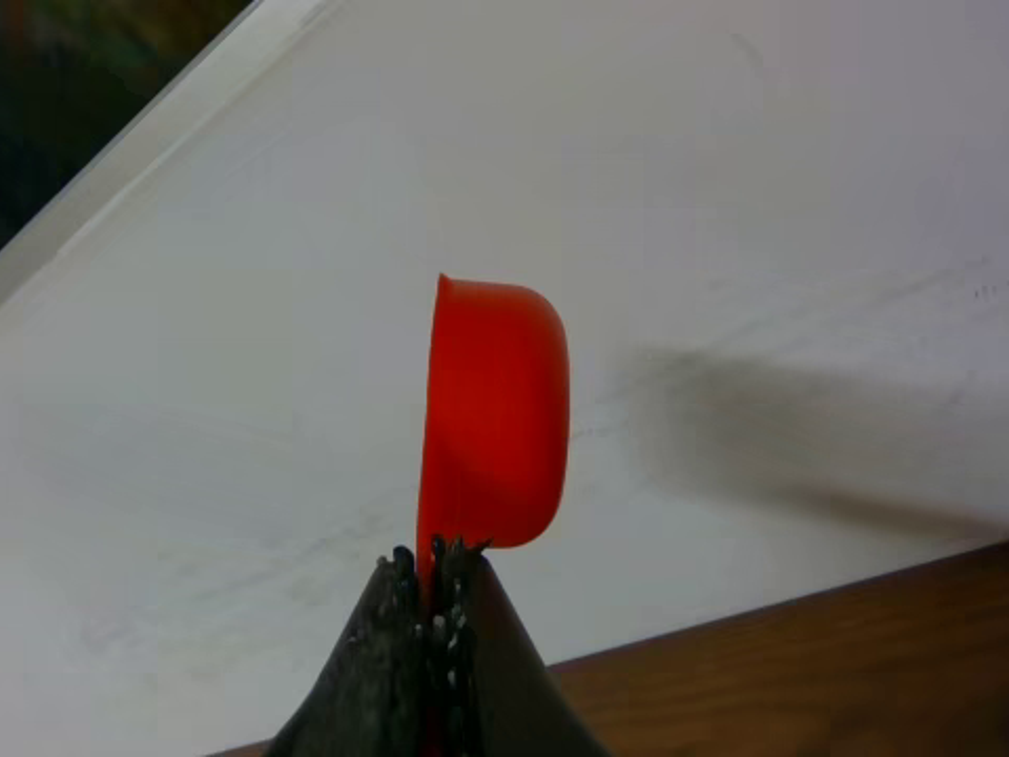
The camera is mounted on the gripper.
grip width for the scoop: 2.3 centimetres.
